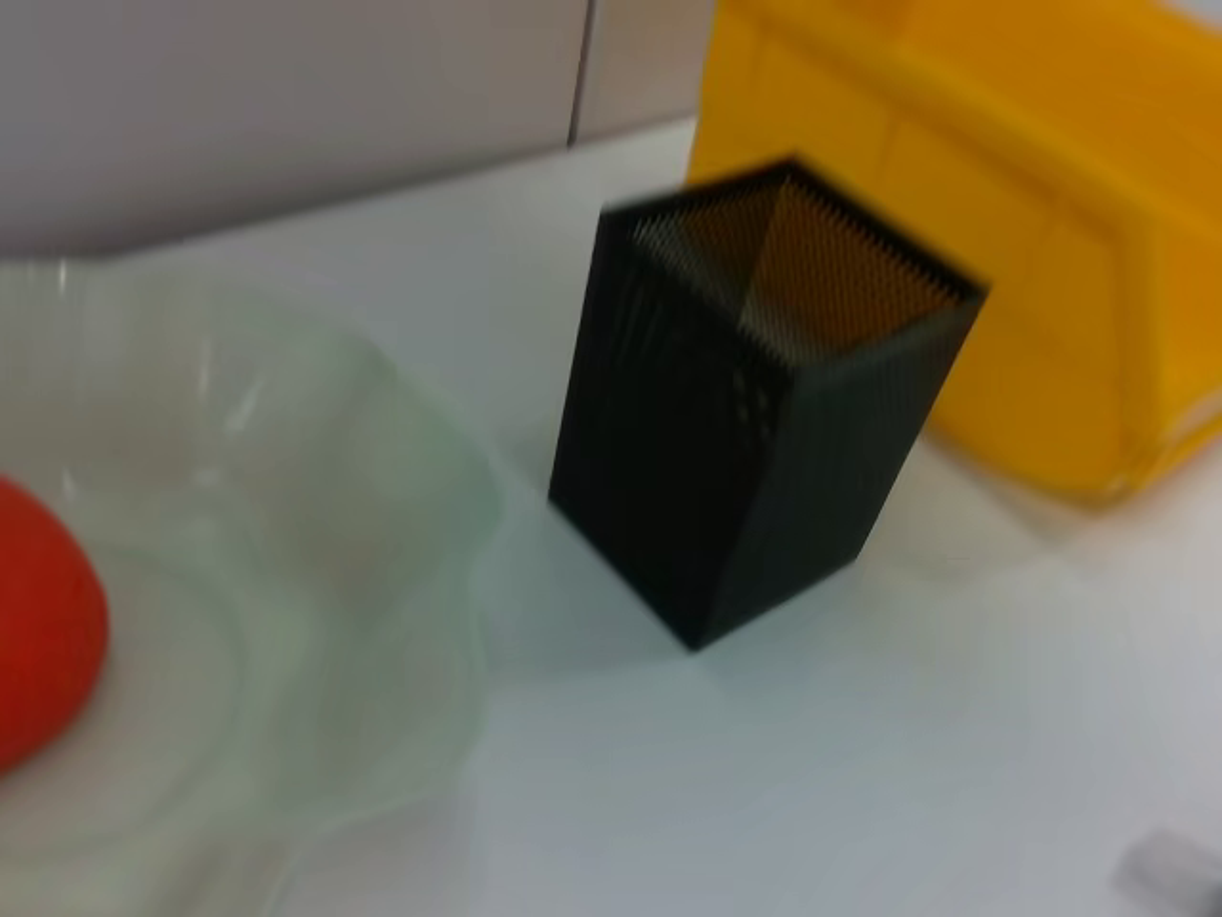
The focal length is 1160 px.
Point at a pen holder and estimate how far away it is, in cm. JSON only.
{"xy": [755, 430], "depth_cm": 27.3}
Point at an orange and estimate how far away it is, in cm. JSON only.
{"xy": [39, 619], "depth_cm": 25.0}
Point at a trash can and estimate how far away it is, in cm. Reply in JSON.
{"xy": [993, 213], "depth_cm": 35.6}
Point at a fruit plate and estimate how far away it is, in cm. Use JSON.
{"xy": [289, 633], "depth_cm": 31.2}
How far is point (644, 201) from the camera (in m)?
0.295
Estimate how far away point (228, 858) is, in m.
0.270
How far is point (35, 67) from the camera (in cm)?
36.6
